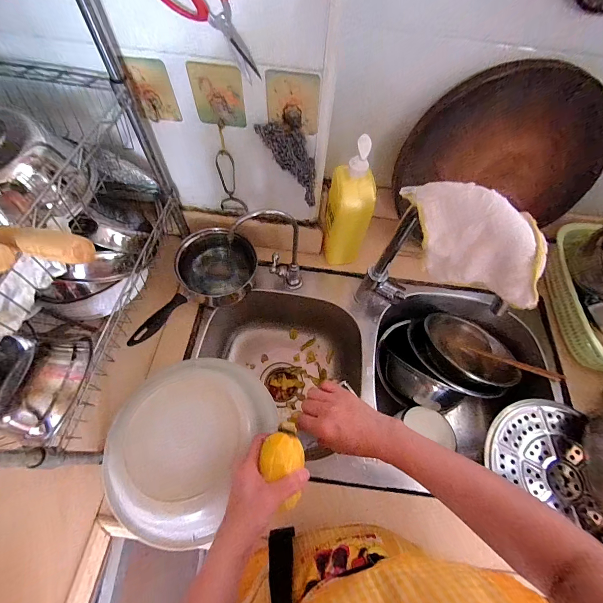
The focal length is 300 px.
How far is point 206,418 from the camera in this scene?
1.518ft

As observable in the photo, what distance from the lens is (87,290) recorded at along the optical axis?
54.3 cm

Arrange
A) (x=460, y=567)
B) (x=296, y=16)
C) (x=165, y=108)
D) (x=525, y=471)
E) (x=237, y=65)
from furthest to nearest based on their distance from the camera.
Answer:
(x=525, y=471) > (x=165, y=108) > (x=237, y=65) > (x=296, y=16) > (x=460, y=567)

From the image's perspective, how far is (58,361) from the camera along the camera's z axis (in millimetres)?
415

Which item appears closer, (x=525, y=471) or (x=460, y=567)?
(x=460, y=567)

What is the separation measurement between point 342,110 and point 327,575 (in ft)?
2.388

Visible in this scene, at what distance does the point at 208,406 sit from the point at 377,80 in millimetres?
637

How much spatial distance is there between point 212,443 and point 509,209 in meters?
0.492

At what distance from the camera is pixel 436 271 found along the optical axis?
451 millimetres

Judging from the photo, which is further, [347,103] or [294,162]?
[347,103]

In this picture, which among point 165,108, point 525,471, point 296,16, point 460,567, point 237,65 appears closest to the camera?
point 460,567

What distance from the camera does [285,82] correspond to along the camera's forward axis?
420 mm

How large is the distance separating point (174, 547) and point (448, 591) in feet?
1.380

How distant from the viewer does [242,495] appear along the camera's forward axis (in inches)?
13.36

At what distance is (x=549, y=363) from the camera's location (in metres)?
0.638

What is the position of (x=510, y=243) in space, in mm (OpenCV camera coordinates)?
(239, -67, 347)

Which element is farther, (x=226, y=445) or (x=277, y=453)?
(x=226, y=445)

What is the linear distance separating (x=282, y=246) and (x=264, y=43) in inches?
14.98

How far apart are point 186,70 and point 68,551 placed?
2.355ft

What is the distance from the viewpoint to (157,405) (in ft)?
1.507

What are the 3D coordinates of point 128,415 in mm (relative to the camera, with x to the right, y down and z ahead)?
(-257, 169, 452)

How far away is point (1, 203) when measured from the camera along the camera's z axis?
39.0 cm

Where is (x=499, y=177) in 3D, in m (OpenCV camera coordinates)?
(0.386, -0.242, 0.592)
